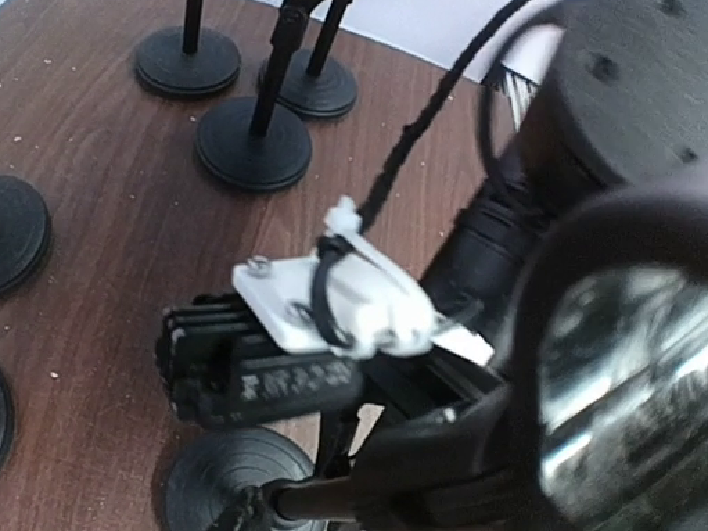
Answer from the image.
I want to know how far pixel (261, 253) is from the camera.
It's 37.9 cm away.
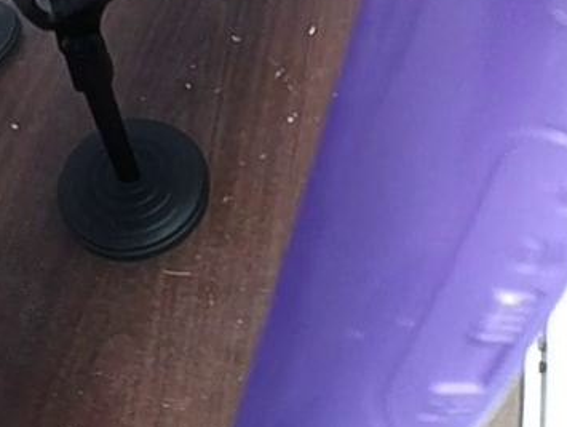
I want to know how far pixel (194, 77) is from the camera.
It's 43.5 cm away.
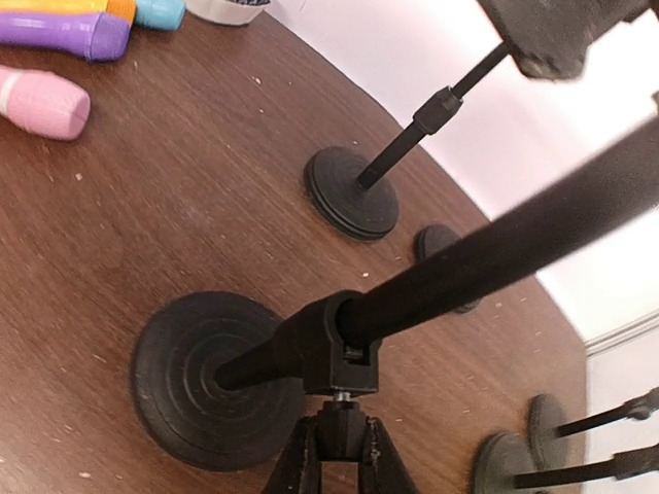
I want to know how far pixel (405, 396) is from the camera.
It's 27.2 cm away.
